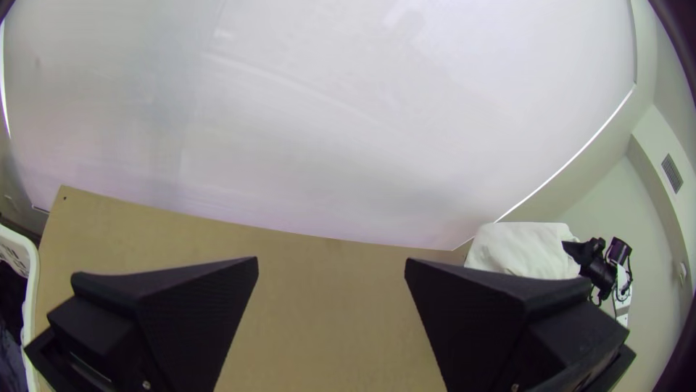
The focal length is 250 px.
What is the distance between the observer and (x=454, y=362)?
64 millimetres

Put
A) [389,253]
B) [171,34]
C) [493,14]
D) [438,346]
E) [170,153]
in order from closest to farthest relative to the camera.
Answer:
[438,346], [171,34], [493,14], [170,153], [389,253]

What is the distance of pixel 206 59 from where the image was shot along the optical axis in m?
0.310

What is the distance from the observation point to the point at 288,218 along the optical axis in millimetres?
692

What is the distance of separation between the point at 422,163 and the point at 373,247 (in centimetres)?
24.8

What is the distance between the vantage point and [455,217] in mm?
885

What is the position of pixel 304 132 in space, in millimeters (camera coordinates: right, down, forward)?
(-50, -132, 471)

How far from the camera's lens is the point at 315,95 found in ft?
1.341

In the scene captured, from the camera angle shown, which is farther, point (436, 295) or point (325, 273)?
point (325, 273)

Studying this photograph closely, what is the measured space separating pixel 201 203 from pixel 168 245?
23.5 centimetres

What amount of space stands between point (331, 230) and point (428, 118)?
1.467ft

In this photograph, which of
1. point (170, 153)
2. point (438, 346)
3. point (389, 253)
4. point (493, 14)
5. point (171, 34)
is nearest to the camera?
point (438, 346)

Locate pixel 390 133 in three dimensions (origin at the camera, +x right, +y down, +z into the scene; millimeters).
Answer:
(128, -142, 510)

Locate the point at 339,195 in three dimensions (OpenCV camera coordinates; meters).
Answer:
(0.024, -0.014, 0.650)

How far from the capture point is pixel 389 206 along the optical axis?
73.5 cm

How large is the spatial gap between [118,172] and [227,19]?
42.3 cm

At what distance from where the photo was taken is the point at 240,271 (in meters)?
0.087

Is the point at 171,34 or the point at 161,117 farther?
the point at 161,117

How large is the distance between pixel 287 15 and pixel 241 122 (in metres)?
0.210

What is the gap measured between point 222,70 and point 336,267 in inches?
17.14

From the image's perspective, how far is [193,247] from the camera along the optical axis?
37.4cm

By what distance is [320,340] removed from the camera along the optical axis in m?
0.399

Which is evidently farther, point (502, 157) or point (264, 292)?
point (502, 157)
